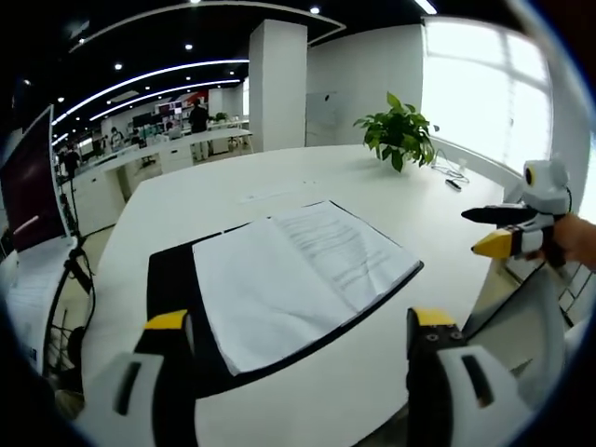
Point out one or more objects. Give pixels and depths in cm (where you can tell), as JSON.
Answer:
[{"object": "folder", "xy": [288, 271], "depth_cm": 31.9}, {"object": "laptop", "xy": [33, 186]}]

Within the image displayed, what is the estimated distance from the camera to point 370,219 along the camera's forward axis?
0.476m

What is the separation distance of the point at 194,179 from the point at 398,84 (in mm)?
2735

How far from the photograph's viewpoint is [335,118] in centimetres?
307.1

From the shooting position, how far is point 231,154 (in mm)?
4260

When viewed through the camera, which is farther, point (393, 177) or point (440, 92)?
point (440, 92)

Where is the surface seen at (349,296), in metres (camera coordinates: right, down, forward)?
(0.074, 0.109, 0.271)

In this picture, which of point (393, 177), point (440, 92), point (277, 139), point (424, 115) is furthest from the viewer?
point (277, 139)

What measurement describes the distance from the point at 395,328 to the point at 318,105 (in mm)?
3710

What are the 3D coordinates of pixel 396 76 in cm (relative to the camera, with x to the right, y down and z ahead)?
(132.1, -201.5, 188.3)

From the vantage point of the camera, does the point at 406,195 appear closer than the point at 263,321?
No

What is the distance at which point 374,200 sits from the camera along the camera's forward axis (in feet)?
1.856

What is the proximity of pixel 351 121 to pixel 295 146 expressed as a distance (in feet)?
3.375

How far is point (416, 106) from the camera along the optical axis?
6.055ft

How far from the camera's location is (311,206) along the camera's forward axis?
20.04 inches

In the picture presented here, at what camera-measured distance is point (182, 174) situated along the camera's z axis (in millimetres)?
810

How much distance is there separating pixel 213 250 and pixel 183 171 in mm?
713

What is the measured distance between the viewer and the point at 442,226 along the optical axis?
0.452m
